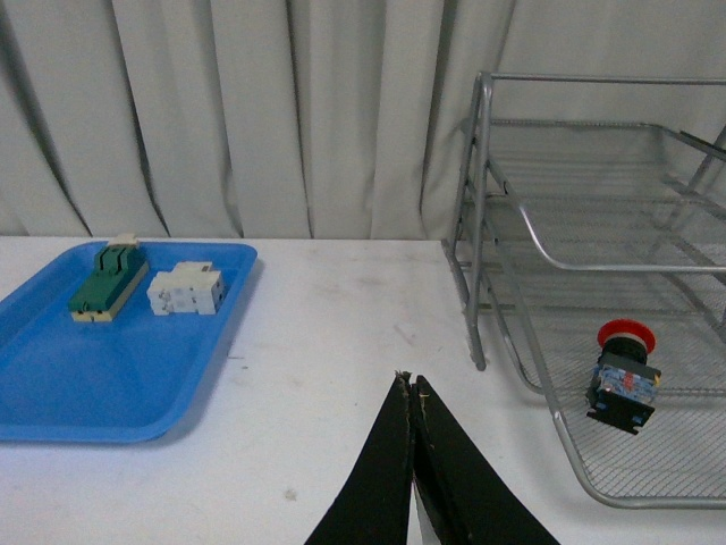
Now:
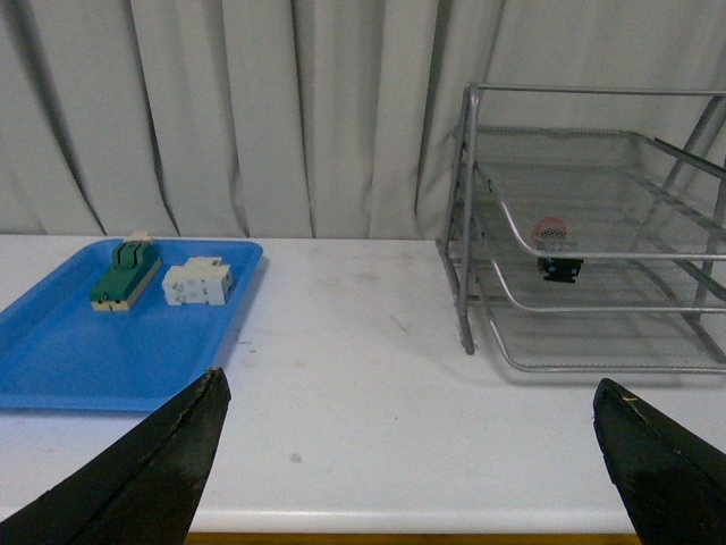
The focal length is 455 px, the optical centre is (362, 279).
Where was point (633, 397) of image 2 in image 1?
on the gripper
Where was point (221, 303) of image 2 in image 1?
[212, 313]
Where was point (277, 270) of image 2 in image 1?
[272, 275]
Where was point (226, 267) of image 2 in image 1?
[216, 273]
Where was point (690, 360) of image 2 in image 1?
[721, 376]
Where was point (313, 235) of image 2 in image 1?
[311, 235]
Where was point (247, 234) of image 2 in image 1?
[241, 234]
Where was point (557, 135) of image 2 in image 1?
[574, 129]
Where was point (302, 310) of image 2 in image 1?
[298, 320]
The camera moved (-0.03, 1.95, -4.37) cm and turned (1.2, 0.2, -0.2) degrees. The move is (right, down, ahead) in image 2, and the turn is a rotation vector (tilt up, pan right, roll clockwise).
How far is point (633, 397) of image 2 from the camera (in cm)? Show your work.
Same point in image 1: it moves with the camera, so can't triangulate
Depth by eye ~ 8.9 cm
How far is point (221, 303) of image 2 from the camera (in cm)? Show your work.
Same point in image 1: (212, 313)
Lens distortion: small
Without the rotation = (212, 313) rotated by (-1.2, -0.2, 0.2) degrees = (210, 322)
Shift in y = 322 - 303 = 19 px
Pixels from centre = 322 - 279 = 43 px
Depth = (focal length * move down - pixels from centre * move ahead) / shift = (455 * 1.95 - 43 * (-4.37)) / 19 = (887.25 - (-187.91)) / 19 = 1075.16 / 19 = 56.6 cm
